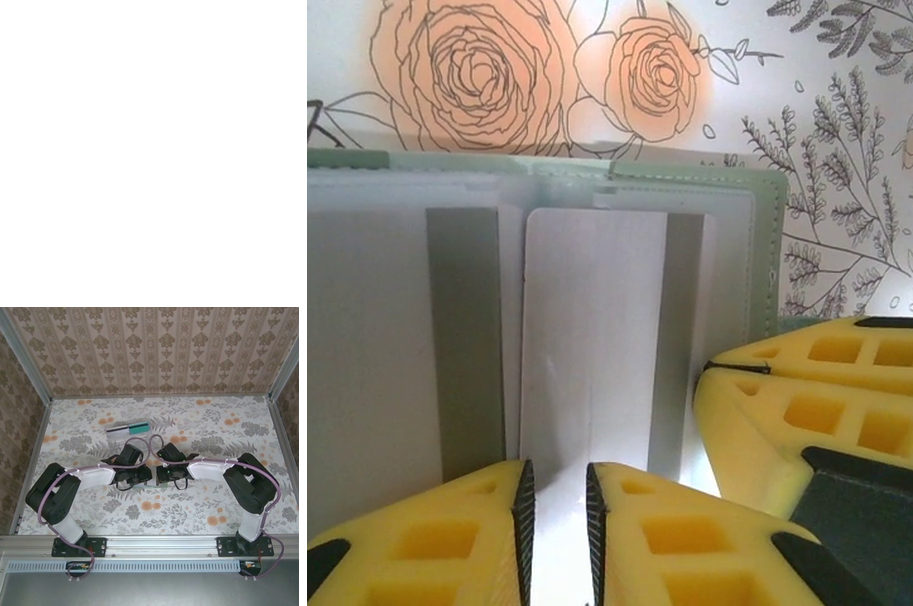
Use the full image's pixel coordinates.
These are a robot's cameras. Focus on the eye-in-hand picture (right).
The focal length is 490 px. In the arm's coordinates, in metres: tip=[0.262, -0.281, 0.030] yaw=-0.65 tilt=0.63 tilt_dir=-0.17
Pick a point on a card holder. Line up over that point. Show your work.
Card holder: at (768, 252)
Where the gripper would land: (540, 468)
Gap right in the picture ≈ 0.076 m
Gap up in the picture ≈ 0.039 m
Picture right, in the arm's axes = (cos(yaw), sin(yaw)) = (cos(-0.65), sin(-0.65)) = (0.796, -0.605)
Picture up, in the arm's axes = (-sin(yaw), cos(yaw)) = (0.605, 0.796)
Move = gap right × picture right + gap up × picture up = 0.076 × (0.796, -0.605) + 0.039 × (0.605, 0.796) = (0.084, -0.015) m
Target = tip + move = (0.262, -0.281) + (0.084, -0.015) = (0.346, -0.296) m
Distance to move = √(0.084² + (-0.015)²) = 0.085 m
Lined up before the move (within 0.02 m)? 0.085 ≥ 0.02, so no
